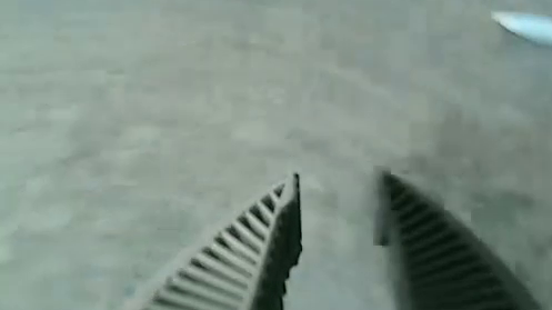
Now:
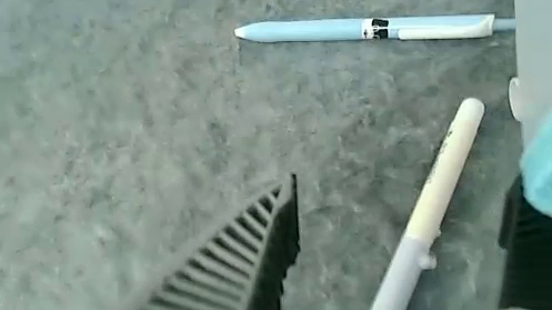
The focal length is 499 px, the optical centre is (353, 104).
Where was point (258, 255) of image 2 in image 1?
on the gripper
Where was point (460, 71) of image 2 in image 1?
out of view
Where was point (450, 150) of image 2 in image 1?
out of view
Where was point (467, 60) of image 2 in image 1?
out of view
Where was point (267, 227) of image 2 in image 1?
on the gripper
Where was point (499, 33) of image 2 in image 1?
out of view
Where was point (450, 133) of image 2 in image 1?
out of view
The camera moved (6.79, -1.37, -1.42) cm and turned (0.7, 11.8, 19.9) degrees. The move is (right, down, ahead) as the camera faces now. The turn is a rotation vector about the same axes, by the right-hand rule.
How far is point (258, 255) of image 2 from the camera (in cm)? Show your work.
Same point in image 1: it moves with the camera, so can't triangulate
Depth by eye ~ 9.8 cm
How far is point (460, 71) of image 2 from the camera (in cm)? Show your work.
Same point in image 1: out of view, so can't triangulate
Depth by eye ~ 24.6 cm
